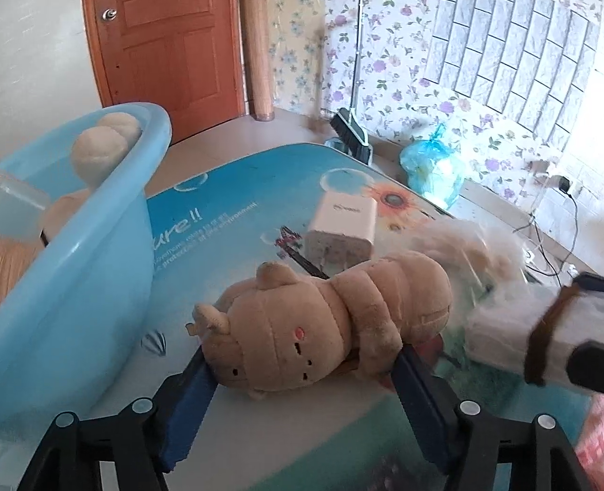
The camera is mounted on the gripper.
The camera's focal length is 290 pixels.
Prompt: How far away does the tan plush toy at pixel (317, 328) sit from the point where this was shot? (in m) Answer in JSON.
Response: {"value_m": 0.097}

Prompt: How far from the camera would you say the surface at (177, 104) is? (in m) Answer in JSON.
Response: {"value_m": 1.426}

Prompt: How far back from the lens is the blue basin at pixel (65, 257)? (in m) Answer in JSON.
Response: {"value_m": 0.051}

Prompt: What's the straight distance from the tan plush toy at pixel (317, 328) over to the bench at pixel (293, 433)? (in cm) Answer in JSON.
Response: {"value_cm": 5.3}

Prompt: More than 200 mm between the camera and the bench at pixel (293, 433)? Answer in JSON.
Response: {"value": false}

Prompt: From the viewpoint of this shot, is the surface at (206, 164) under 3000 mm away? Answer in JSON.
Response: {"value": true}

